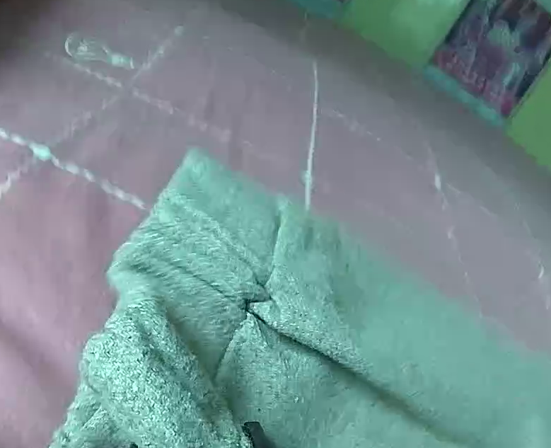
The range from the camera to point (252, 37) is 61.6 centimetres.
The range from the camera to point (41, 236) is 19.6 centimetres.
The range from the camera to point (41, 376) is 14.7 centimetres.
